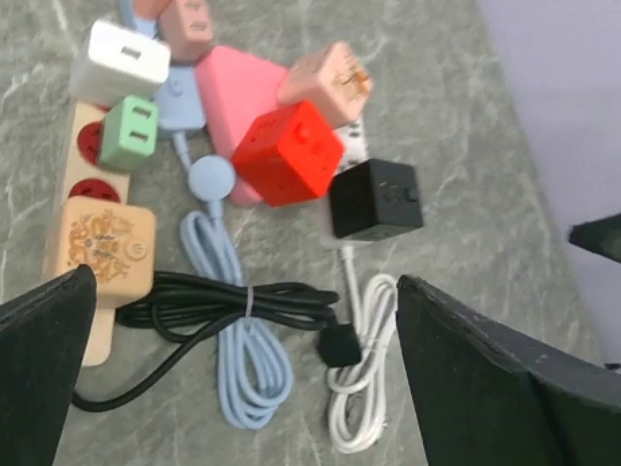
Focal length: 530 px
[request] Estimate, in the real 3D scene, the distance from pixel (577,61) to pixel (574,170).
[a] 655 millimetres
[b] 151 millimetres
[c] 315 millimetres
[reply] b
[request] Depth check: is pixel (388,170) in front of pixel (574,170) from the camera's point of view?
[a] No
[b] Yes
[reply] b
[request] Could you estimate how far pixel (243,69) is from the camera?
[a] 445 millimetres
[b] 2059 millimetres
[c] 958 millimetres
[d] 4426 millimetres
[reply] a
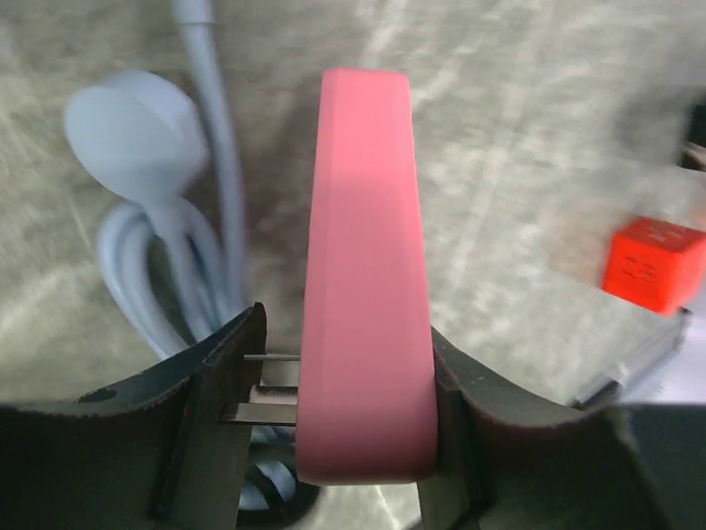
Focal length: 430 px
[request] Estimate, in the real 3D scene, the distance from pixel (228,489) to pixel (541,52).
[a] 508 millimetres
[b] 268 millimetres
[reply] b
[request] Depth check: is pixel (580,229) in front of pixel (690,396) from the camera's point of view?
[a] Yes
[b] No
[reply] a
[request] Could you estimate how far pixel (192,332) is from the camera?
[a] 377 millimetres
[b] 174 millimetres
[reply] b
